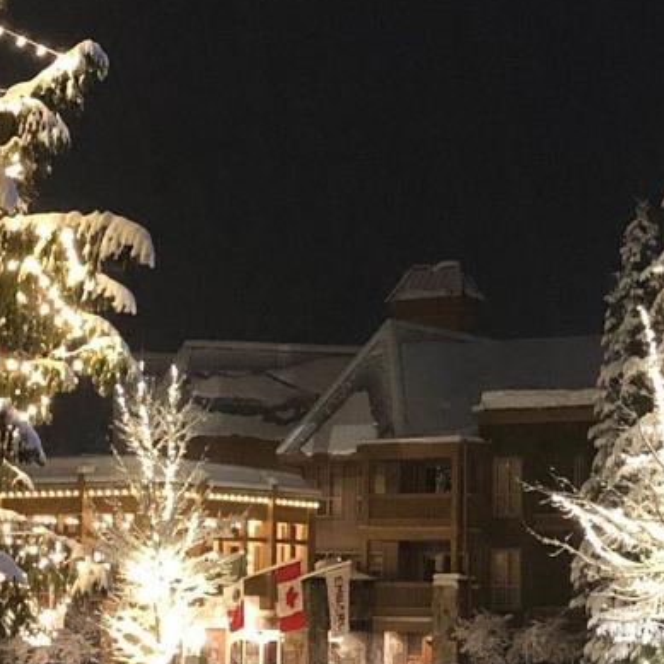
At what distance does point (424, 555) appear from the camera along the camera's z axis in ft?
157

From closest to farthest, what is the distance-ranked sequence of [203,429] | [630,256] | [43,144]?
[43,144] → [630,256] → [203,429]

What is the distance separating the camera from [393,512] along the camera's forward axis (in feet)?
157

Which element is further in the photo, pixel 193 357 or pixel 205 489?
pixel 193 357

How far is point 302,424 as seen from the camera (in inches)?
2026

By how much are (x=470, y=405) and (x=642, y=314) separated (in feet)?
65.9

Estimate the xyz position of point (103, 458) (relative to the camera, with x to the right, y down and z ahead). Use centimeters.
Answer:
(-722, 402, 4507)

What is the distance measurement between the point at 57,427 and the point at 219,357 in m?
8.05

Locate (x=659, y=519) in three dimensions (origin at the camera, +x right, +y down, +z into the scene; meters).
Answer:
(6.72, 3.83, 28.38)

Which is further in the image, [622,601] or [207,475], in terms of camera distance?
[207,475]

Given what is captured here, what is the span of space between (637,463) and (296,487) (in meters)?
21.8

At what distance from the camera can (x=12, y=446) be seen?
15.9 meters

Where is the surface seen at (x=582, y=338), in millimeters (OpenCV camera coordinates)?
(9237, 244, 51736)

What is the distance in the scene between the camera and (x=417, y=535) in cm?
4720

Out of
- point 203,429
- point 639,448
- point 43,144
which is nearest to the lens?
point 43,144

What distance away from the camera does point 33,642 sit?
39.7 m

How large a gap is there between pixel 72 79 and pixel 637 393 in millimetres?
18430

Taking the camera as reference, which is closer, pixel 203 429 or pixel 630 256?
pixel 630 256

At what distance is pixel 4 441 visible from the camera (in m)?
15.9

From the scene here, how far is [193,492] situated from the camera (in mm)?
40816

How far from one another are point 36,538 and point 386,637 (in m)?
31.5

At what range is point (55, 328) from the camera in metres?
17.1

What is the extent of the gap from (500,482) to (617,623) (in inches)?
681
